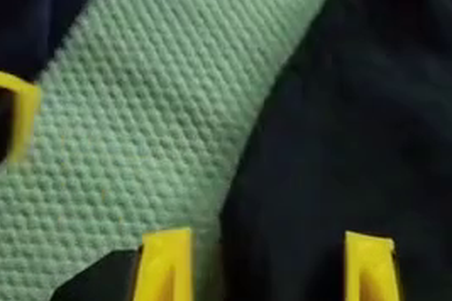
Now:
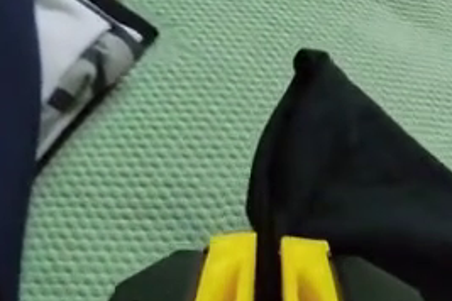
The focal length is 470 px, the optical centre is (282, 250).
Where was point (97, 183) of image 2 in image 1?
out of view
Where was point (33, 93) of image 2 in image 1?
out of view
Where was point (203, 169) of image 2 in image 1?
out of view
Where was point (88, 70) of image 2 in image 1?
out of view
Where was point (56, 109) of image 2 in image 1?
out of view
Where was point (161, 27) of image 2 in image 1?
out of view
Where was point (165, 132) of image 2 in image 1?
out of view
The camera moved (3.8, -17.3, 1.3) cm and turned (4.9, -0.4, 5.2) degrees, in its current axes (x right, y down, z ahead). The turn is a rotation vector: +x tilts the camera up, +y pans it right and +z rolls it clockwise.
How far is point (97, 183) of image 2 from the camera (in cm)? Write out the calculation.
In image 1: out of view, so can't triangulate
Depth by eye ≈ 26.5 cm
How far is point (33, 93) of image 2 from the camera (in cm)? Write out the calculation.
In image 1: out of view, so can't triangulate
Depth by eye ≈ 22.9 cm
